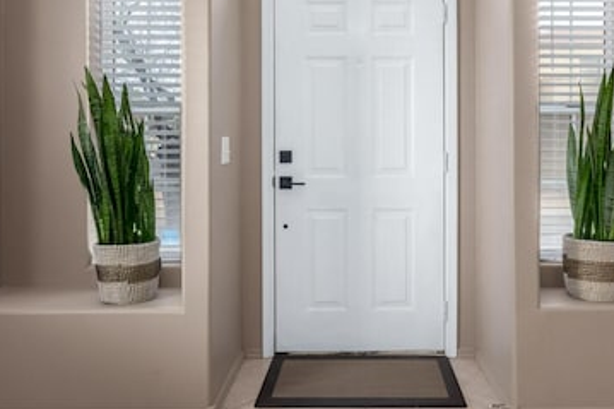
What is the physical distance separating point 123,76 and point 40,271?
1.03m

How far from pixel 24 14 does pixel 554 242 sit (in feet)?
9.22

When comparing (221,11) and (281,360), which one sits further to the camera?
(281,360)

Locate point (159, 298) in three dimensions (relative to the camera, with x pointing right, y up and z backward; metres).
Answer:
(-0.65, -0.41, -2.83)

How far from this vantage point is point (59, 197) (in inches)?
120

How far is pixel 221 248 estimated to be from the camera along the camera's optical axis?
2804mm

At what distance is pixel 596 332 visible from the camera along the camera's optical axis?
8.09 ft

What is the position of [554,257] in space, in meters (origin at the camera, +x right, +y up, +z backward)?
(1.23, -0.26, -2.93)

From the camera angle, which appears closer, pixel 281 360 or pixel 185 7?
pixel 185 7

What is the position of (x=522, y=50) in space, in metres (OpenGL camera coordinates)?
(0.89, 0.64, -2.38)

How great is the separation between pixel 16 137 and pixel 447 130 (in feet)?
6.98

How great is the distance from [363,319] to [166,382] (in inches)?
43.1

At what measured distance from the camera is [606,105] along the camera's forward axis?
8.06 feet

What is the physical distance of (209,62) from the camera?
2.51 meters

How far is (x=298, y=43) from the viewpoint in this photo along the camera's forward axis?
314 cm

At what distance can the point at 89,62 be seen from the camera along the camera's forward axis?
9.90ft

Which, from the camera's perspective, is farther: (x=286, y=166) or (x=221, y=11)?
(x=286, y=166)

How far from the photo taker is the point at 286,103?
3.17 meters

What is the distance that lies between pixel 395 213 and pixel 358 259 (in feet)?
1.04

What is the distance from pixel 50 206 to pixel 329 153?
1.38 meters

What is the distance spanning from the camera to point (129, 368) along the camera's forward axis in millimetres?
2645
